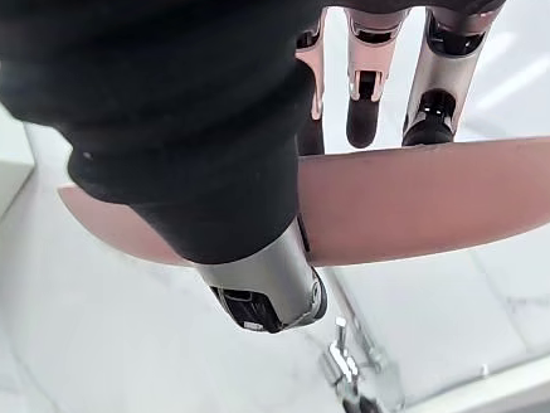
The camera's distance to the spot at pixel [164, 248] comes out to 11 cm.
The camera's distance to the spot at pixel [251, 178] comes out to 7 cm.
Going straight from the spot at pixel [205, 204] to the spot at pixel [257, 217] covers 1 cm.
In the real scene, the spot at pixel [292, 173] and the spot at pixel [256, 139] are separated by 2 cm, point to point.
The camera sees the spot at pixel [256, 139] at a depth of 6 cm.
